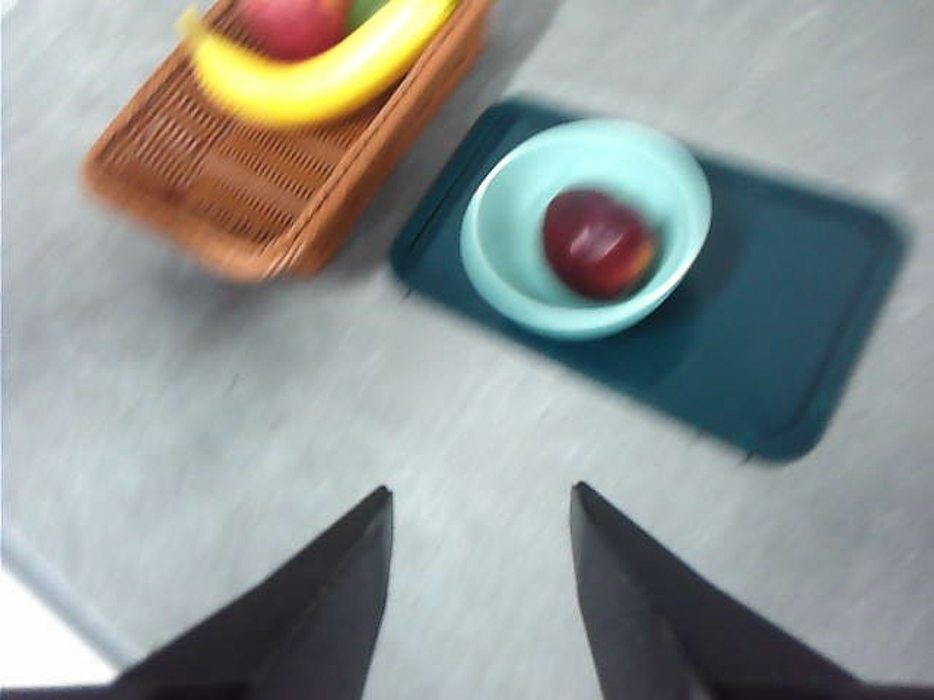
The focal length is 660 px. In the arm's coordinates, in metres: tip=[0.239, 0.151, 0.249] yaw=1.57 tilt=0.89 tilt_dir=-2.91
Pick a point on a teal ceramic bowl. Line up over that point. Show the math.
Teal ceramic bowl: at (504, 226)
Going straight down, the gripper lands at: (602, 623)
Gap right in the picture ≈ -0.033 m
Gap up in the picture ≈ 0.204 m
Picture right, in the arm's axes = (cos(yaw), sin(yaw)) = (cos(1.57), sin(1.57)) = (0.001, 1.000)
Picture up, in the arm's axes = (-sin(yaw), cos(yaw)) = (-1.000, 0.001)
Move = gap right · picture right + gap up · picture up = -0.033 · (0.001, 1.000) + 0.204 · (-1.000, 0.001) = (-0.204, -0.033) m
Target = tip + move = (0.239, 0.151) + (-0.204, -0.033) = (0.035, 0.118) m
Length of the move = √((-0.204)² + (-0.033)²) = 0.207 m
Already lined up (within 0.02 m)? 0.207 ≥ 0.02, so no
